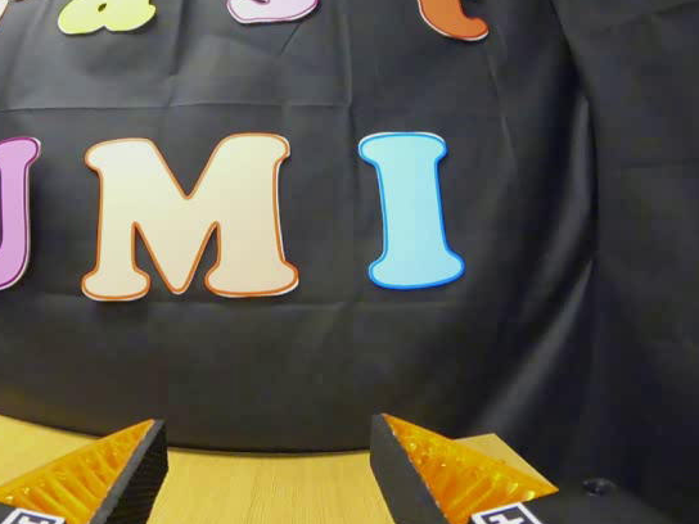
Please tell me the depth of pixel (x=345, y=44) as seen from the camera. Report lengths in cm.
Roughly 70.5 centimeters.

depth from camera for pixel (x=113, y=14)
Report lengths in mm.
Estimated at 591 millimeters.

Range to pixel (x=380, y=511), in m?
Estimated at 0.504 meters.

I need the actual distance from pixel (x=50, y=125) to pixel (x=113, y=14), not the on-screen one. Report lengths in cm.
31.1 centimeters or so.

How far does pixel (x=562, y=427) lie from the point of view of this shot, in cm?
About 84.0 centimeters from the camera.

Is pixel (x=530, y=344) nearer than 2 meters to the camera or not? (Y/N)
Y

